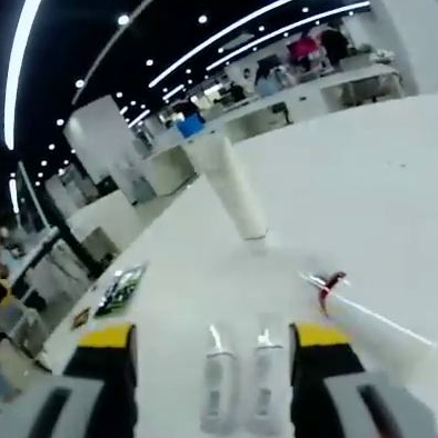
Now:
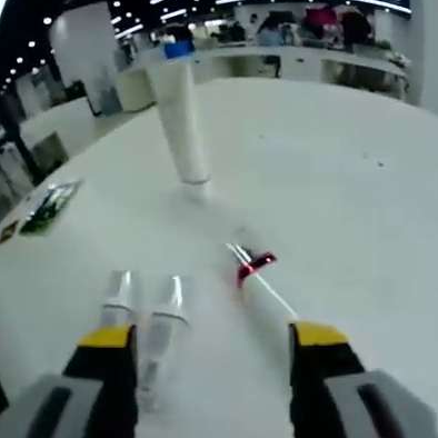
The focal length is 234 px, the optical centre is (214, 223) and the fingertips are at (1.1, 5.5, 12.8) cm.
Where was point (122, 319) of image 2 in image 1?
[226, 363]
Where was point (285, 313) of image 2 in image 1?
[375, 321]
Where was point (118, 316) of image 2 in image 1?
[221, 361]
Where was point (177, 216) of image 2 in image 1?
[246, 269]
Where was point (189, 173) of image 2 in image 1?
[250, 231]
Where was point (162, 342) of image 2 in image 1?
[266, 370]
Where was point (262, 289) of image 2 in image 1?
[344, 305]
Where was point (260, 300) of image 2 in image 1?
[348, 315]
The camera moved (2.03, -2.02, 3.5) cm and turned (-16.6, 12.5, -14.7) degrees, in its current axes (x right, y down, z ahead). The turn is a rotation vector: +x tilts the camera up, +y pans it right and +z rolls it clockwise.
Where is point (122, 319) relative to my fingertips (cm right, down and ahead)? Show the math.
In image 1: (226, 363)
Lens distortion: too large to triangulate
Estimated depth ≈ 18.6 cm
Right of the camera ≈ -8.3 cm
Down from the camera ≈ 8.6 cm
From the fingertips = (right, down, depth) - fingertips = (-8.3, 8.6, 18.6) - (1.1, 5.5, 12.8) = (-9.4, 3.1, 5.8) cm
Is that point where the fingertips would close? no
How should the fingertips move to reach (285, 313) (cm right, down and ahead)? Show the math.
In image 1: (375, 321)
Lens distortion: too large to triangulate
Estimated depth ≈ 17.6 cm
Right of the camera ≈ 5.8 cm
Down from the camera ≈ 7.4 cm
From the fingertips = (right, down, depth) - fingertips = (5.8, 7.4, 17.6) - (1.1, 5.5, 12.8) = (4.7, 1.9, 4.8) cm
Is that point where the fingertips would close? no
